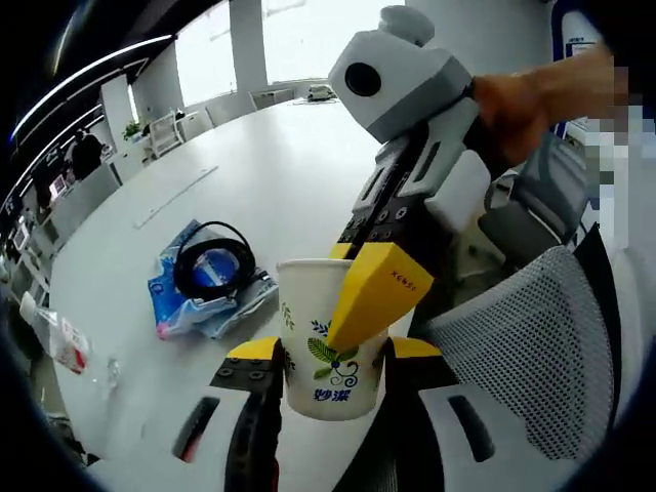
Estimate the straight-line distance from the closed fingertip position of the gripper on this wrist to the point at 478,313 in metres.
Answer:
0.134

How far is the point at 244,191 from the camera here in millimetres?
409

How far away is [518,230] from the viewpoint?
70.7 cm

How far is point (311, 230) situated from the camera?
0.316 m

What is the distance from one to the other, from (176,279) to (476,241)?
60.24 inches

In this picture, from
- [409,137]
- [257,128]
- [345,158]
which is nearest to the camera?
[409,137]

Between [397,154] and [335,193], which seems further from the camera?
[335,193]

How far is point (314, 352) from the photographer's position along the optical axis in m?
0.086

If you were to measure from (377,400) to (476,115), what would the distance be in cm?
21.8

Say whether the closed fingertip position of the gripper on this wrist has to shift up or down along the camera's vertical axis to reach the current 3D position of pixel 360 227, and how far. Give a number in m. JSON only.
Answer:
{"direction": "up", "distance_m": 0.059}

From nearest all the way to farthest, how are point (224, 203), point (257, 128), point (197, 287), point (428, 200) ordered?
point (428, 200) → point (197, 287) → point (224, 203) → point (257, 128)

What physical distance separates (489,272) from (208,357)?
1353mm

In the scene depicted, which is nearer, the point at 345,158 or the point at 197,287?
the point at 197,287

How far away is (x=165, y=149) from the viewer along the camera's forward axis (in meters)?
2.192

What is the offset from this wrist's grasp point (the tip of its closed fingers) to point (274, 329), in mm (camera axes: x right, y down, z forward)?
(-60, 38, 84)

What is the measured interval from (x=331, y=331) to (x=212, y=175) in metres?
0.557

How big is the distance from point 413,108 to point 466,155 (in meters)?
0.051

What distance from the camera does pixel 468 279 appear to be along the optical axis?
1032 millimetres

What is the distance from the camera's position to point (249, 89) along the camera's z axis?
2.340 m

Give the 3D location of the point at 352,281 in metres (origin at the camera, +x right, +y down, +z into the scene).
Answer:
(0.006, 0.014, 0.079)

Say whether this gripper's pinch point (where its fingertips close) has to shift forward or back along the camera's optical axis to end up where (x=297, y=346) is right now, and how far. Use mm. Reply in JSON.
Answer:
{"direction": "back", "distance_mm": 35}

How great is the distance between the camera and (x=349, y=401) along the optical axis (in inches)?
3.27

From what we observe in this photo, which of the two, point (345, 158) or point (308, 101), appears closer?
point (345, 158)

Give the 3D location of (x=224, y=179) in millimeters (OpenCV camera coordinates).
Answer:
(-263, -155, 457)

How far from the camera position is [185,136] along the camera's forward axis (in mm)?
2408

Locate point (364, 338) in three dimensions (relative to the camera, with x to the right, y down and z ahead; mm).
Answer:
(12, 37, 79)

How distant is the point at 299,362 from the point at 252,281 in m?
0.164
